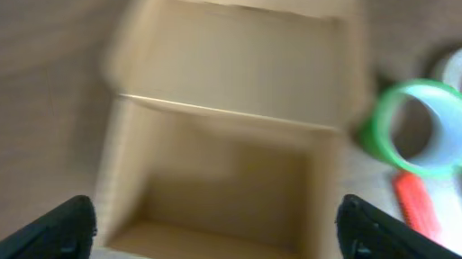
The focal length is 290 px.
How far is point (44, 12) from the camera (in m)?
0.388
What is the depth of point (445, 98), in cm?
28.1
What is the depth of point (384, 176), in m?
0.319
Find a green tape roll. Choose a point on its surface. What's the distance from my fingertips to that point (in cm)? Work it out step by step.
Where the fingertips would meet: pixel (216, 209), depth ≈ 9.5 cm
Green tape roll: pixel (449, 153), depth ≈ 28.2 cm
Forward = object depth - fingertip depth = 28.2 - 9.5 = 18.7 cm
Right of the fingertips ≈ 22.6 cm
Down from the fingertips ≈ 1.2 cm
Distance = √(forward² + right² + down²) = √(18.7² + 22.6² + 1.2²) = 29.4 cm
